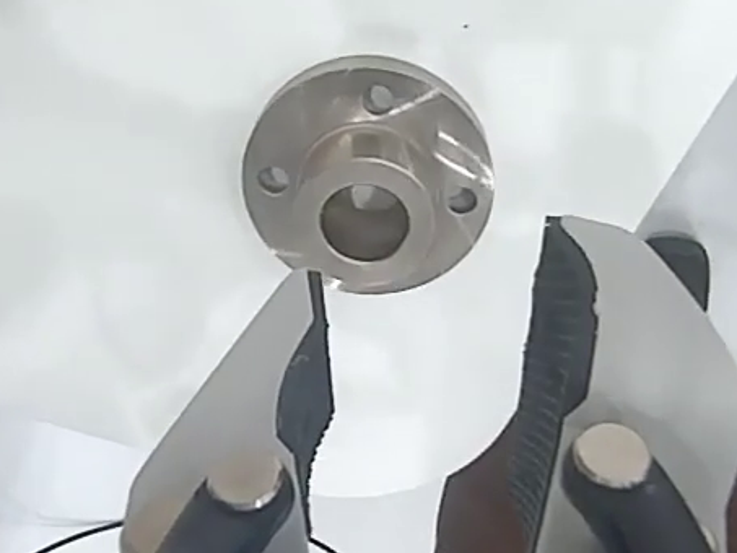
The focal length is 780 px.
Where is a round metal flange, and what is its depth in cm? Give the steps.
Location: (370, 184)
Opposite edges: (258, 122), (484, 227)
Apparent span = √((484 − 258)² + (227 − 122)²) = 249 px
Real span ≈ 5.4 cm
Distance from the camera = focal length × real span / apparent span = 780 × 5.4 / 249 = 16.9 cm
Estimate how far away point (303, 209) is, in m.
0.165
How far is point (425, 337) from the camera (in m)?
0.209
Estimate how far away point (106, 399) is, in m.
0.222
